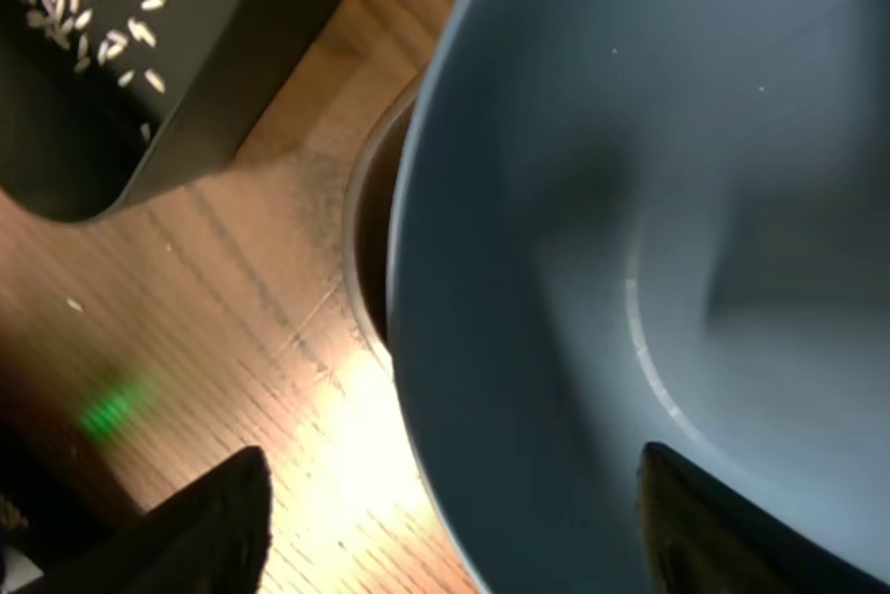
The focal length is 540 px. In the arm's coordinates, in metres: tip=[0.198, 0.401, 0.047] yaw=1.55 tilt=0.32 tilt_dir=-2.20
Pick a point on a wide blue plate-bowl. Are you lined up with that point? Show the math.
Wide blue plate-bowl: at (683, 263)
Going straight down, the gripper lands at: (452, 466)
Offset right in the image ≈ 0.044 m
Offset up in the image ≈ 0.034 m
Image right, in the arm's axes = (cos(yaw), sin(yaw)) = (cos(1.55), sin(1.55)) = (0.021, 1.000)
Image up, in the arm's axes = (-sin(yaw), cos(yaw)) = (-1.000, 0.021)
Move = offset right · image right + offset up · image up = 0.044 · (0.021, 1.000) + 0.034 · (-1.000, 0.021) = (-0.033, 0.045) m
Target = tip + move = (0.198, 0.401) + (-0.033, 0.045) = (0.165, 0.446) m
Length of the move = √((-0.033)² + 0.045²) = 0.056 m
Lined up (within 0.02 m)? 0.056 ≥ 0.02, so no
